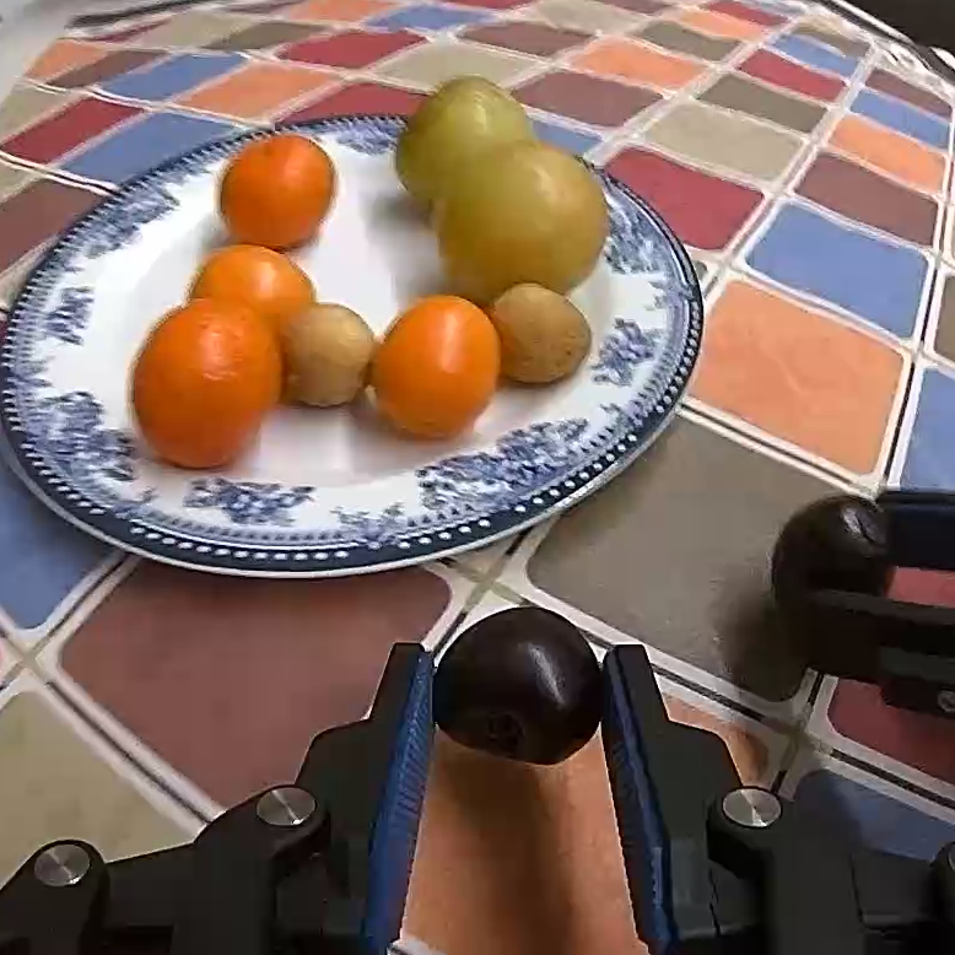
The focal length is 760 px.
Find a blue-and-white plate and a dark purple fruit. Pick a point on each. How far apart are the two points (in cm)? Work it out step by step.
Blue-and-white plate: at (330, 491), depth ≈ 16.6 cm
Dark purple fruit: at (522, 685), depth ≈ 11.4 cm
Difference across the image ≈ 5.2 cm
Depth difference = 16.6 − 11.4 = 5.2 cm
Distance = √(difference across the image² + depth difference²) = √(5.2² + 5.2²) = 7.4 cm
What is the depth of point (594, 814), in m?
0.132
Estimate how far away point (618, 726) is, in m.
0.103
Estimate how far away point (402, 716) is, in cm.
10.1
